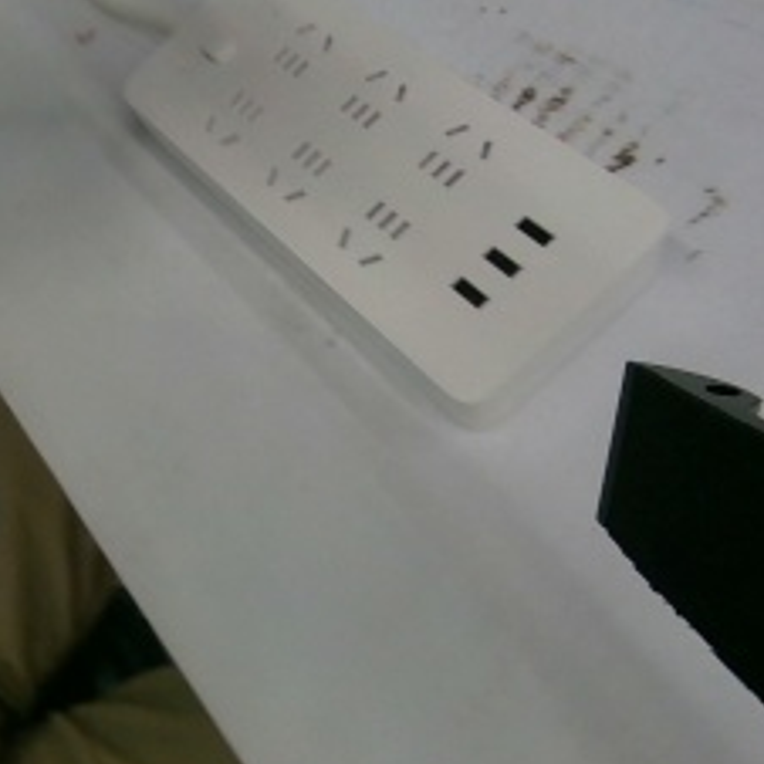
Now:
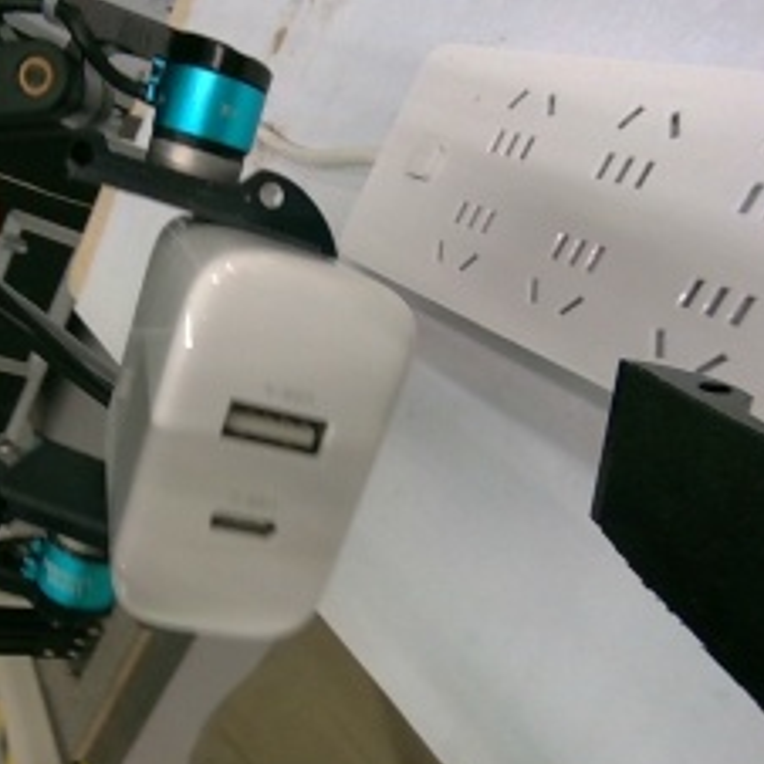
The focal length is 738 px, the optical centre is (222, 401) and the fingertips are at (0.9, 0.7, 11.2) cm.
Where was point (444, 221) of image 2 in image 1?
[220, 101]
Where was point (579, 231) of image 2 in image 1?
[317, 143]
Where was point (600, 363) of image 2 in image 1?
[303, 243]
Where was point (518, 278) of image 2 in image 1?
[263, 164]
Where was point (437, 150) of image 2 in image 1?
[232, 43]
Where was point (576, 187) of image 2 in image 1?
[325, 111]
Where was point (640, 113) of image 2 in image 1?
[383, 75]
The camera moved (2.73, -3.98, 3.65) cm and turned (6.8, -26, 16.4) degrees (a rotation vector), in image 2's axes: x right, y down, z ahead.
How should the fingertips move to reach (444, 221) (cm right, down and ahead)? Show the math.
Match in image 1: (220, 101)
Lens distortion: small
Without the rotation = (220, 101) rotated by (-6.8, 26, -16.4) degrees = (486, 143)
Disparity in y = 143 - 221 = -78 px
Pixels from centre = 143 - 401 = -258 px
Depth = (focal length * move down - pixels from centre * move ahead) / disparity = (738 * (-3.98) - (-258) * 3.65) / (-78) = (-2937.24 - (-941.7)) / (-78) = -1995.54 / (-78) = 25.6 cm
Right of the camera = (x - centre x) * depth / focal length = (444 - 222) * 25.6 / 738 = 7.7 cm
Down from the camera = (y - centre y) * depth / focal length = (221 - 401) * 25.6 / 738 = -6.2 cm
From the fingertips = (right, down, depth) - fingertips = (7.7, -6.2, 25.6) - (0.9, 0.7, 11.2) = (6.8, -6.9, 14.4) cm
Between the fingers? no
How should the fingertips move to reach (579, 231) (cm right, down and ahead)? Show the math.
Match in image 1: (317, 143)
Lens distortion: small
Without the rotation = (317, 143) rotated by (-6.8, 26, -16.4) degrees = (609, 137)
Disparity in y = 137 - 231 = -94 px
Pixels from centre = 137 - 401 = -264 px
Depth = (focal length * move down - pixels from centre * move ahead) / disparity = (738 * (-3.98) - (-264) * 3.65) / (-94) = (-2937.24 - (-963.6)) / (-94) = -1973.64 / (-94) = 21.0 cm
Right of the camera = (x - centre x) * depth / focal length = (579 - 222) * 21.0 / 738 = 10.2 cm
Down from the camera = (y - centre y) * depth / focal length = (231 - 401) * 21.0 / 738 = -4.8 cm
From the fingertips = (right, down, depth) - fingertips = (10.2, -4.8, 21.0) - (0.9, 0.7, 11.2) = (9.3, -5.5, 9.8) cm
Between the fingers? no
